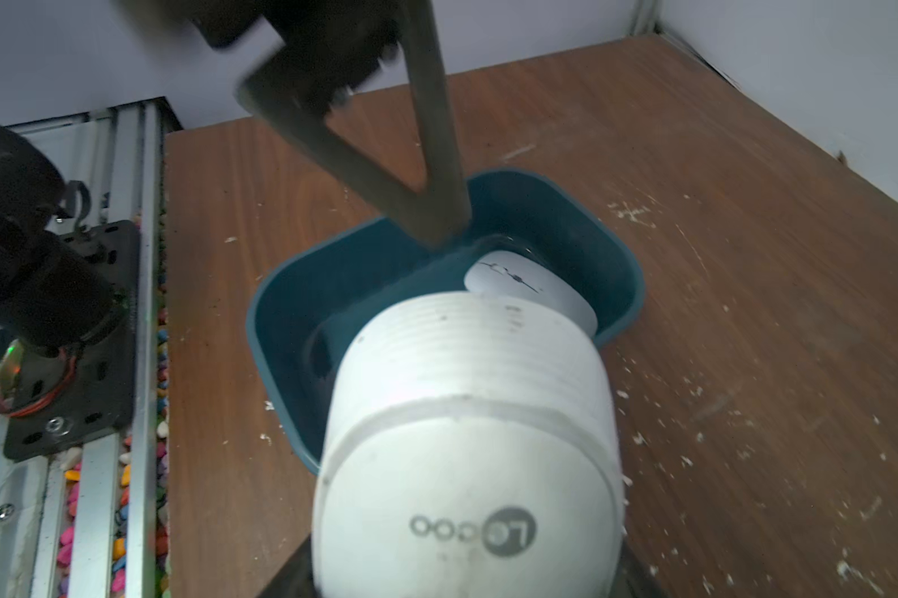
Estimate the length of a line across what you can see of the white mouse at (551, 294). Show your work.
Physical size ≈ 9.9 cm
Edges: (473, 264), (594, 312)
Size in pixels = √((594 − 473)² + (312 − 264)²) = 130 px
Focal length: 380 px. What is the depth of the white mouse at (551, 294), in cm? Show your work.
Depth = focal length × physical size ÷ size in pixels = 380 × 9.9 ÷ 130 = 28.9 cm
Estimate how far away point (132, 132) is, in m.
0.424
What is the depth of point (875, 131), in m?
0.409
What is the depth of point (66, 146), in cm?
41.5
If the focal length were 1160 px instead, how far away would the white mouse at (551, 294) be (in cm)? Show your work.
Depth = focal length × physical size ÷ size in pixels = 1160 × 9.9 ÷ 130 = 88.3 cm
